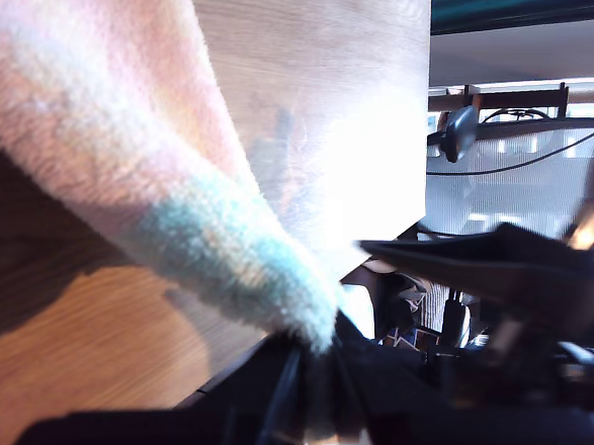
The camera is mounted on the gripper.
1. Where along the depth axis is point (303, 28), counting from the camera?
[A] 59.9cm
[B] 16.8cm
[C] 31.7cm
C
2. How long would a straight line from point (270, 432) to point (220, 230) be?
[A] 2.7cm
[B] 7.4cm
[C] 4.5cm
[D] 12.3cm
C
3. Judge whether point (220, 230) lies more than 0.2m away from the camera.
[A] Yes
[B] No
B
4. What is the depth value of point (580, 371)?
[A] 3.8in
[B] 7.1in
B
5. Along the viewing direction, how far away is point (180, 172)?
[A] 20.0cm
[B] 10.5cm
B
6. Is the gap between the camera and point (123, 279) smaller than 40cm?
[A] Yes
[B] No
A
